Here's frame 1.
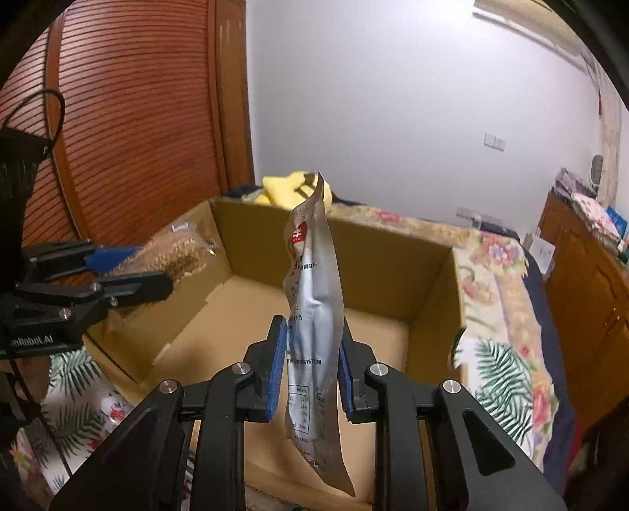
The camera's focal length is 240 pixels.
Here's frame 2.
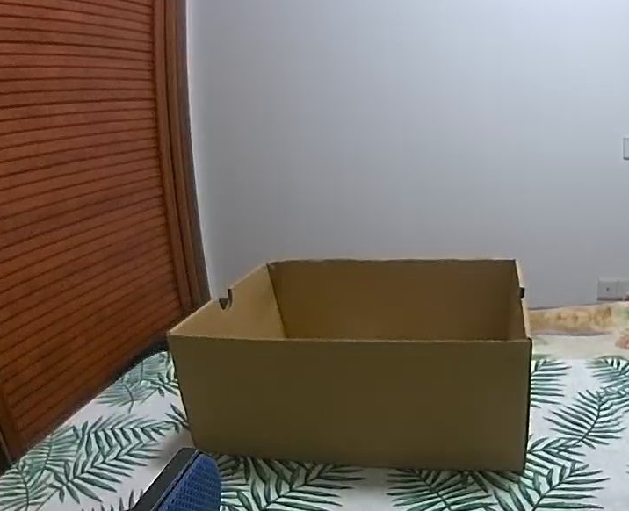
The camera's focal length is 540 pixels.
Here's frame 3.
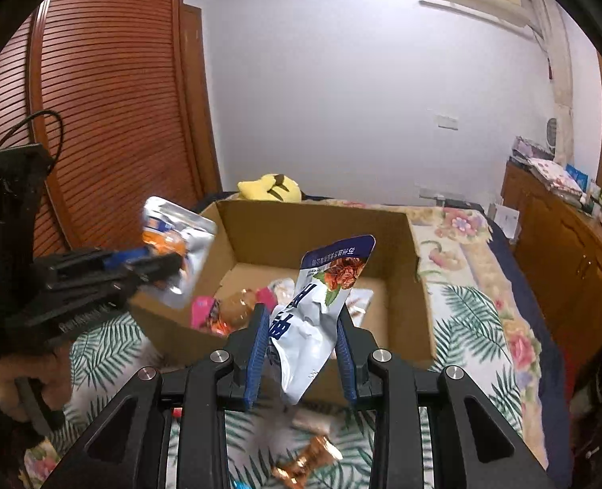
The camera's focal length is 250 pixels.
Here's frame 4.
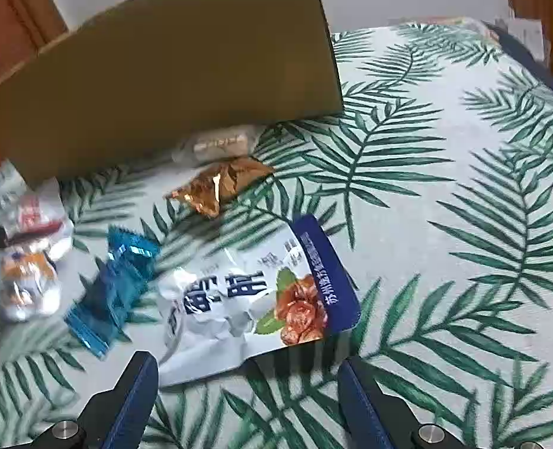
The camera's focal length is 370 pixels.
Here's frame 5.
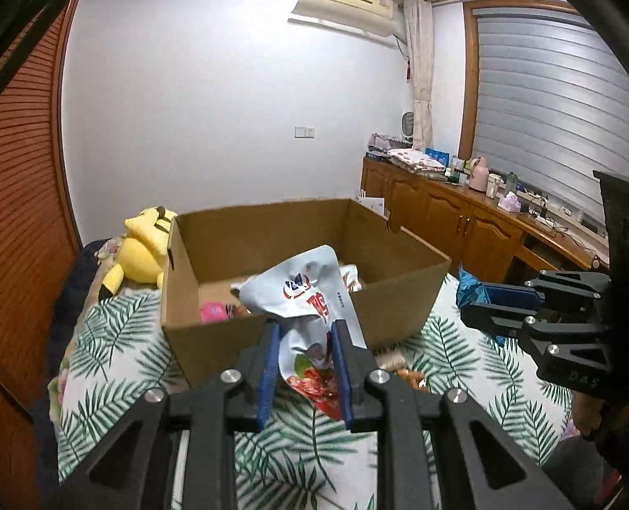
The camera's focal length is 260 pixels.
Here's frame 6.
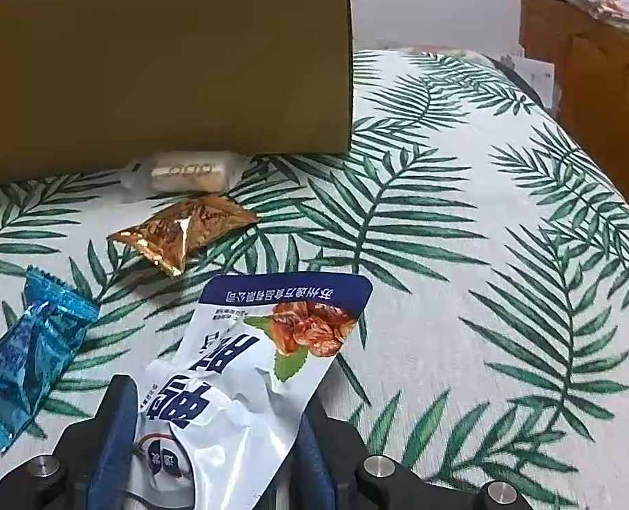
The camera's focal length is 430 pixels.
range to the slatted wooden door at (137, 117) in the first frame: 21.9 in
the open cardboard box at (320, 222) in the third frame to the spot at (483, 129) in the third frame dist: 76.4 in
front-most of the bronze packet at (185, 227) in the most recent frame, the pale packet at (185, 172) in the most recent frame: the bronze packet
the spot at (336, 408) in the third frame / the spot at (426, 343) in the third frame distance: 5.3 in
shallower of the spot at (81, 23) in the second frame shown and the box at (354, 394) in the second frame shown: the box at (354, 394) in the second frame shown
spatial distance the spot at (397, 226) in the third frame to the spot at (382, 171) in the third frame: 67.1 in
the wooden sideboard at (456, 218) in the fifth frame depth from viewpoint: 56.6 in
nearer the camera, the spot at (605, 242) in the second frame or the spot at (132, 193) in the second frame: the spot at (132, 193) in the second frame
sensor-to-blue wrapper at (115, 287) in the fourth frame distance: 6.7 in
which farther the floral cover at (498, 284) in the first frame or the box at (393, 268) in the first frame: the floral cover
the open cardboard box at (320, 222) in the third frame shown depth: 14.5 in
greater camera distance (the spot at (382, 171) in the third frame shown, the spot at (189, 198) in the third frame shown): the spot at (382, 171) in the third frame shown
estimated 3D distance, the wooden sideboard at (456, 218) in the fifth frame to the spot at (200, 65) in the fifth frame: 81.1 in
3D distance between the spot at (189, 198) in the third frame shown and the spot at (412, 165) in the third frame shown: 64.4 in
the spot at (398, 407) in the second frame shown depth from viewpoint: 16.3 in
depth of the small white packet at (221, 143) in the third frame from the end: 9.6 in
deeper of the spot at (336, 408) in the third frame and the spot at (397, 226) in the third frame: the spot at (397, 226) in the third frame
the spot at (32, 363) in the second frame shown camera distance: 37.4 in
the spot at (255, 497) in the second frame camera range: 16.5 in
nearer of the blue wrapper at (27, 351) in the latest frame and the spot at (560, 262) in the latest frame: the blue wrapper at (27, 351) in the latest frame
